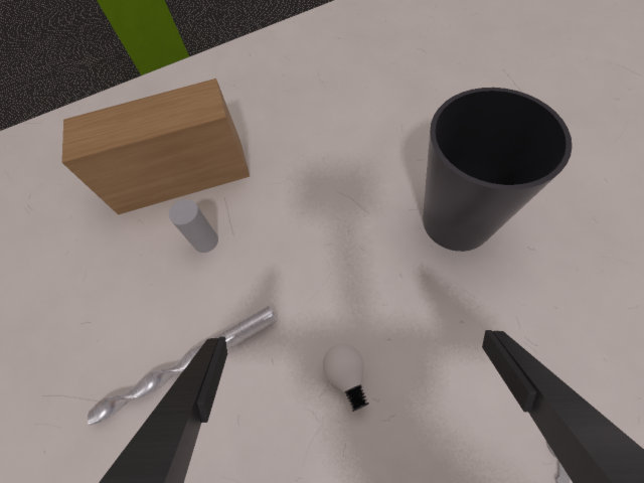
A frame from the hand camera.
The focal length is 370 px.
[request] Estimate the camera's range to the cup @ <490, 153>. (in cm)
[reply] About 26.2 centimeters
[request] Seen from the camera, which is farther off, the spot at pixel <76, 6> or the spot at pixel <157, 125>?
[reply] The spot at pixel <76, 6>
[request] Checking: how far is the spot at pixel <101, 464> from my camera right now in cm?
[reply] About 23.6 centimeters
[request] The spot at pixel <35, 104> vs the spot at pixel <320, 365>: is the first one farther from the camera? Yes or no?
[reply] Yes
[request] Could you work out the distance between the block @ <155, 147> and the cylinder @ <193, 225> in cm?
[reply] About 6.7 centimeters
